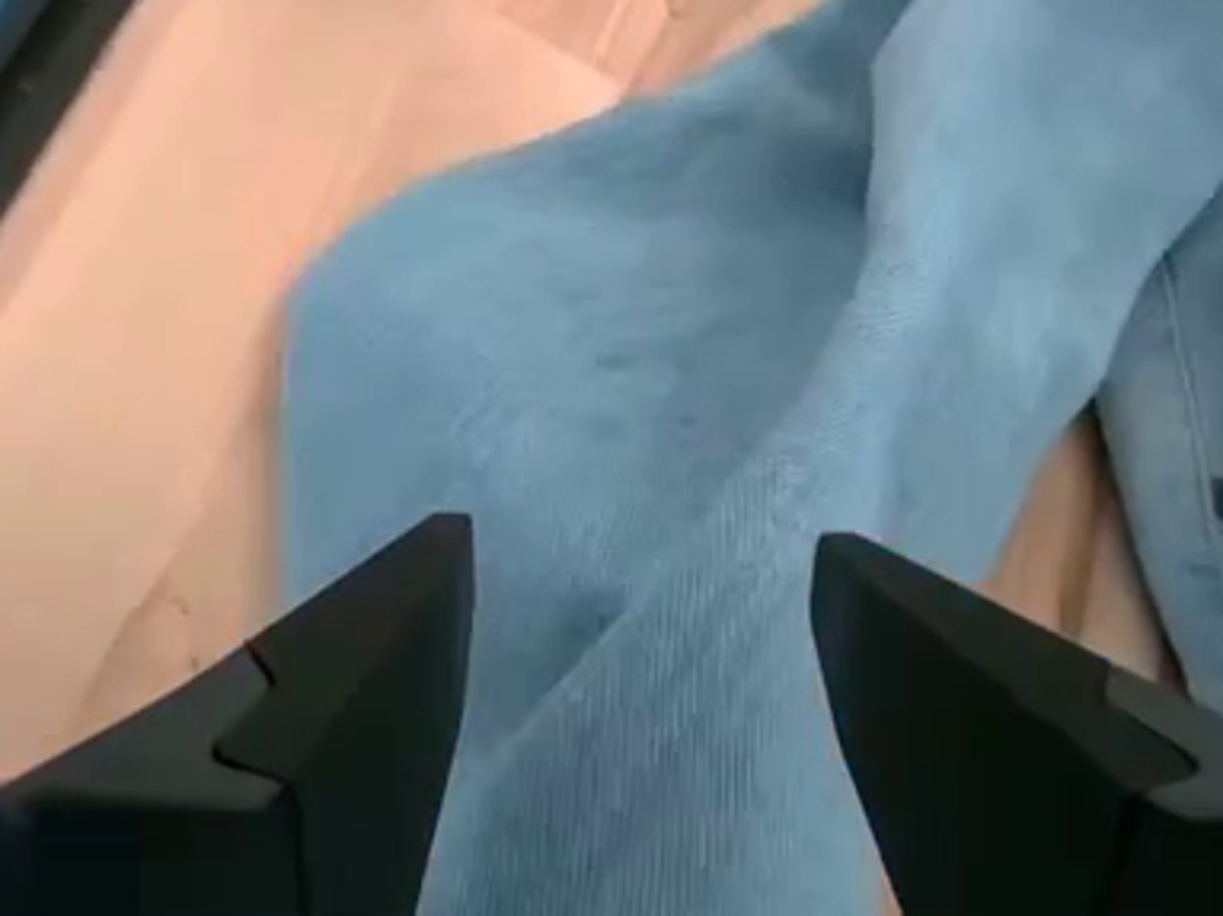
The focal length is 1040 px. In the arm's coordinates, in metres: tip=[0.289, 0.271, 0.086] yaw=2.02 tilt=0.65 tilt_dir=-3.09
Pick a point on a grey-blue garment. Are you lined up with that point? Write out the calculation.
Grey-blue garment: pixel (716, 333)
Going straight down, the gripper lands at: (461, 627)
Gap right in the image ≈ 0.049 m
Gap up in the image ≈ 0.061 m
Image right, in the arm's axes = (cos(yaw), sin(yaw)) = (cos(2.02), sin(2.02)) = (-0.434, 0.901)
Image up, in the arm's axes = (-sin(yaw), cos(yaw)) = (-0.901, -0.434)
Move = gap right * image right + gap up * image up = 0.049 * (-0.434, 0.901) + 0.061 * (-0.901, -0.434) = (-0.076, 0.018) m
Target = tip + move = (0.289, 0.271) + (-0.076, 0.018) = (0.213, 0.289) m
Distance to move = sqrt((-0.076)^2 + 0.018^2) = 0.078 m
Lined up (within 0.02 m)? 0.078 >= 0.02, so no
